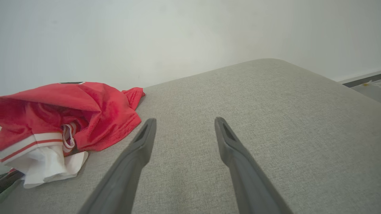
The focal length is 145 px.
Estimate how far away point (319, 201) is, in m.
0.13
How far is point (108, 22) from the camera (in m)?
0.47
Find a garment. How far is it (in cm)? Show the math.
Pixel: (68, 119)
Endpoints: (61, 83), (81, 167)
Apparent size = sqrt((81 - 61)**2 + (167 - 83)**2) = 86 px
Actual size ~ 13.1 cm
Depth = focal length * actual size / apparent size = 145 * 13.1 / 86 = 22.1 cm
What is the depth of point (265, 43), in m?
0.56
